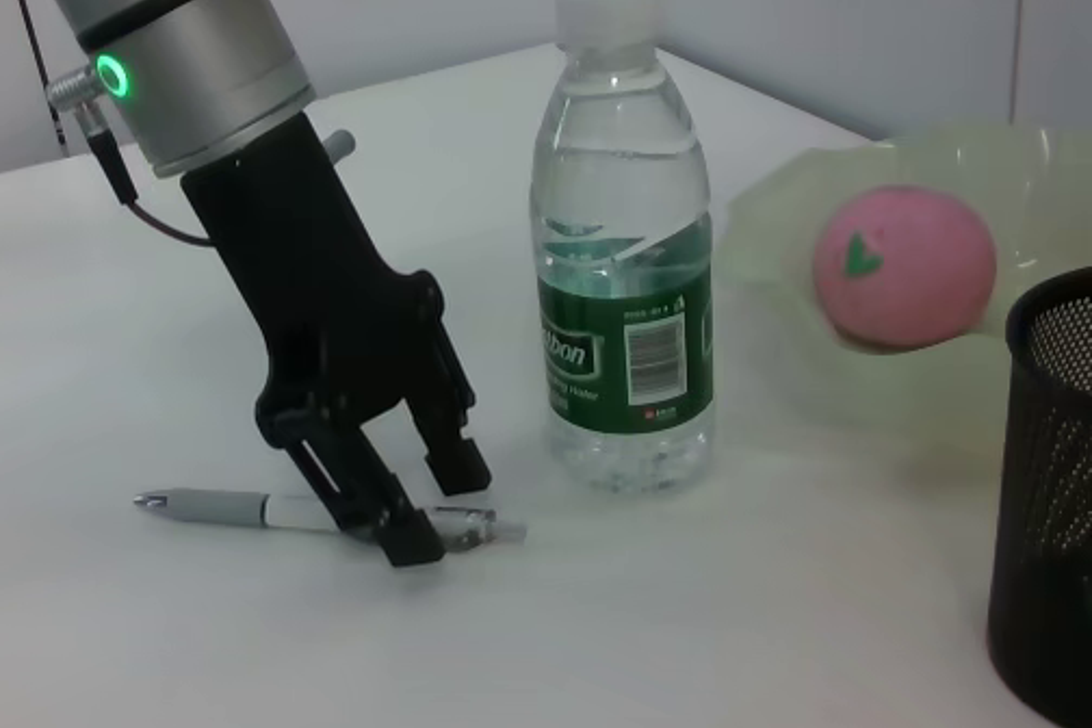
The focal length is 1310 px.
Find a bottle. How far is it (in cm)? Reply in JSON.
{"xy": [627, 245], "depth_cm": 41.8}
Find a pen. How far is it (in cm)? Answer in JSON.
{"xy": [274, 508], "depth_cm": 48.7}
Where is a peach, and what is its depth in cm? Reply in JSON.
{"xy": [902, 261], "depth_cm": 50.3}
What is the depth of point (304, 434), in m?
0.40
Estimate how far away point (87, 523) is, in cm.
50.0
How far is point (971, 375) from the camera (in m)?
0.43
